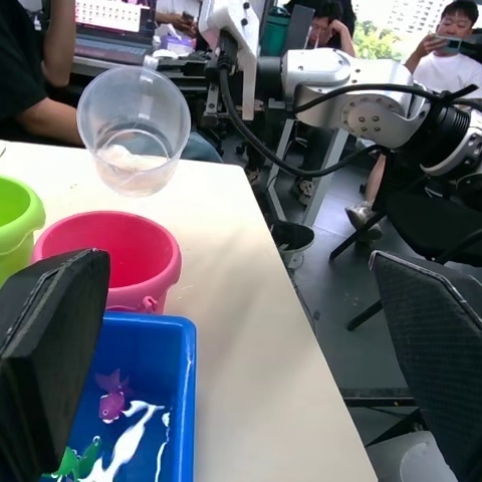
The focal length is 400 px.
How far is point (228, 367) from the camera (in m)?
0.345
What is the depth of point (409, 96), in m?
0.334
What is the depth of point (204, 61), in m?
0.328
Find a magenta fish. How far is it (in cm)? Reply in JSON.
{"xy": [111, 402], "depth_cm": 27.0}
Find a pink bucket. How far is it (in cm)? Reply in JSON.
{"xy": [145, 253], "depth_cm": 35.3}
